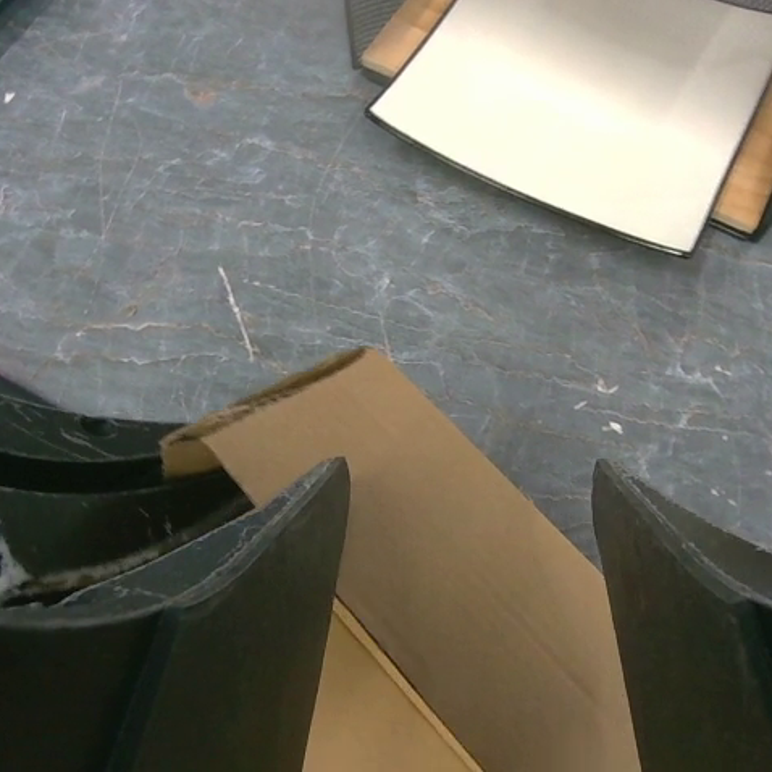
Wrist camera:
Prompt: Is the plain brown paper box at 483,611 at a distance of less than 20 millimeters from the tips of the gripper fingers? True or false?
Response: false

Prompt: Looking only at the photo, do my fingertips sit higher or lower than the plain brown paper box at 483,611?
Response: higher

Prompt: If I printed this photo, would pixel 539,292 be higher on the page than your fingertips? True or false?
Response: true

